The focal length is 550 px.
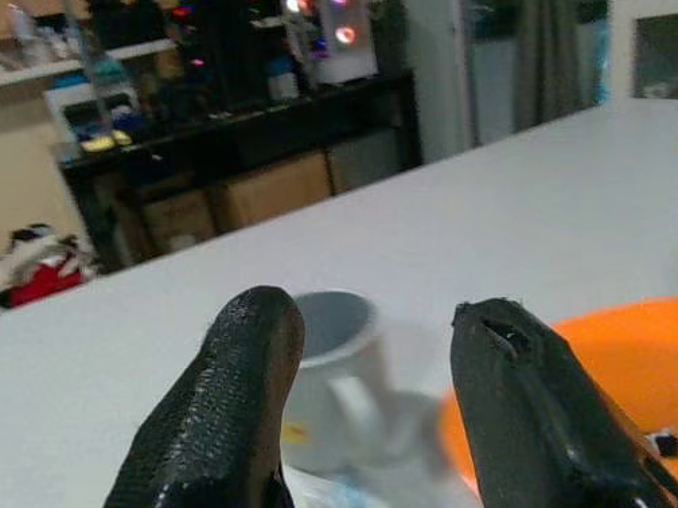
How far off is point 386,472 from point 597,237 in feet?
1.092

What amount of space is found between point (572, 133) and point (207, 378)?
936 millimetres

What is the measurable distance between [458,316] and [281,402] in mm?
45

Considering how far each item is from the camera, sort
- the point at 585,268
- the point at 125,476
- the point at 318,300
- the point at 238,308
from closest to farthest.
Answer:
the point at 125,476 < the point at 238,308 < the point at 318,300 < the point at 585,268

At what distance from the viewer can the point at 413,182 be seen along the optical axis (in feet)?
2.697

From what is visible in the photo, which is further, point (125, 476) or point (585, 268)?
point (585, 268)

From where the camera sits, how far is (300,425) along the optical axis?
283mm

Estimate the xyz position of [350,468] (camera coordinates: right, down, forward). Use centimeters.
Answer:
(0.6, 12.1, 30.6)

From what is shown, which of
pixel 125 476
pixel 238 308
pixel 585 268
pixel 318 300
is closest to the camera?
pixel 125 476

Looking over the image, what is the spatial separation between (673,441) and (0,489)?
398 millimetres

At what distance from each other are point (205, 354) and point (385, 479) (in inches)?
9.86

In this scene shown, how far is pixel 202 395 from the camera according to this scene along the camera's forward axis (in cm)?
6.5

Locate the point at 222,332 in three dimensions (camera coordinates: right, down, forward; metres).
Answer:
(-0.017, 0.012, 0.080)

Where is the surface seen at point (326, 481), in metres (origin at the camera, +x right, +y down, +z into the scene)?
(-0.007, 0.127, 0.301)

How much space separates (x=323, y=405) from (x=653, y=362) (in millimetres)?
184

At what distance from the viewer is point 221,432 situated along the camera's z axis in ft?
0.200

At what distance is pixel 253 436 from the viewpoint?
0.204 feet

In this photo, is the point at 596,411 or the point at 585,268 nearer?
the point at 596,411

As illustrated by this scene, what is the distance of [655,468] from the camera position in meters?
0.062

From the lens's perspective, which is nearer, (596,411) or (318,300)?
(596,411)

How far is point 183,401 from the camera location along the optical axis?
65 millimetres

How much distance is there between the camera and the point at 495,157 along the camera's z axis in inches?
33.89

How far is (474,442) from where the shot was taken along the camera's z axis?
3.55 inches
